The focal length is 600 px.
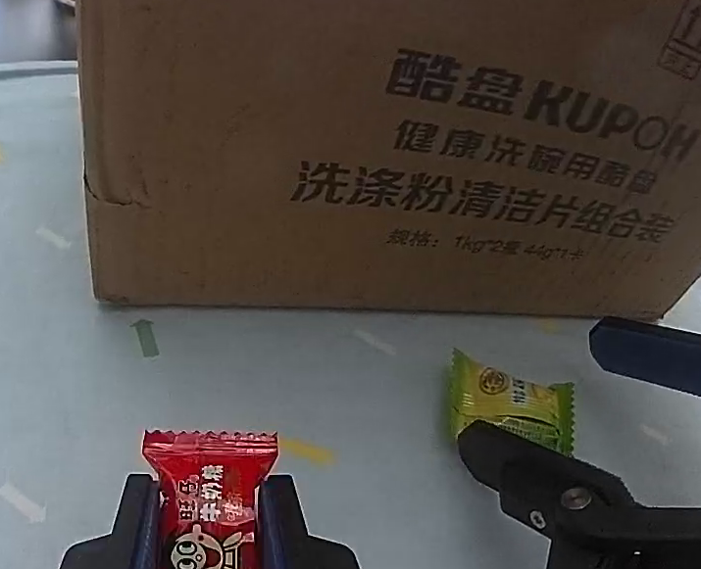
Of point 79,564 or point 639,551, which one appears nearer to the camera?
point 79,564

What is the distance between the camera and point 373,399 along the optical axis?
0.577 ft

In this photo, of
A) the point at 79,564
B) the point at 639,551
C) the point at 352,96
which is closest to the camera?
the point at 79,564

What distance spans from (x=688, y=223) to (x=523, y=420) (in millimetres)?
97

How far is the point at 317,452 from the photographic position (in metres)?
0.158

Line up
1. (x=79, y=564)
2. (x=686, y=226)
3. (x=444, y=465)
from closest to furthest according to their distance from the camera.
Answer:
(x=79, y=564) → (x=444, y=465) → (x=686, y=226)

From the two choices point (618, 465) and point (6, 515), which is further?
point (618, 465)

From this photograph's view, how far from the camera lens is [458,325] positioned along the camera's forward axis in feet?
0.678

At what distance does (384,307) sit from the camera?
0.197m

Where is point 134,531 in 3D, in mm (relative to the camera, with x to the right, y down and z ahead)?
(-35, 41, 89)

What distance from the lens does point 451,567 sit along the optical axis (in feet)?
0.476

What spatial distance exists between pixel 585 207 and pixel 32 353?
0.559 feet

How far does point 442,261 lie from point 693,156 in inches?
3.58

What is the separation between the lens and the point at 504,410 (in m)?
0.170

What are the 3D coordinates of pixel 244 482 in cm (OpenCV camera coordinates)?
(-2.0, 3.9, 11.4)

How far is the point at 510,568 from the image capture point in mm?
149

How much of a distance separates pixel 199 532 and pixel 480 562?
0.273ft

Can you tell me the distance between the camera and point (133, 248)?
0.154 metres

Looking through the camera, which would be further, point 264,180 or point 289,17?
point 264,180

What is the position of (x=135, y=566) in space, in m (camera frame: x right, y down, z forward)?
(-0.032, 0.044, 0.081)

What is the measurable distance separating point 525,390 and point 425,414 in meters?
0.032

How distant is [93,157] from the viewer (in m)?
0.131

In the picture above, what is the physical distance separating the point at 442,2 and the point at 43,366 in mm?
139
